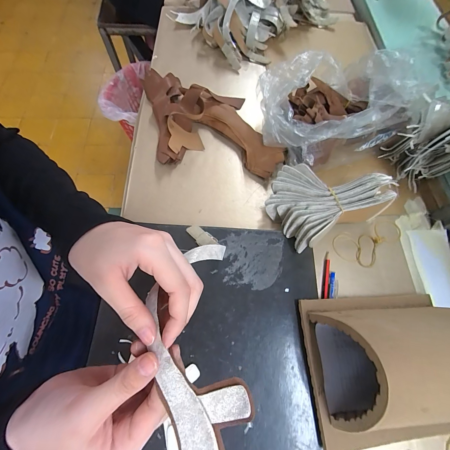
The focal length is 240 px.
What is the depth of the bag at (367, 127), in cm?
43.1
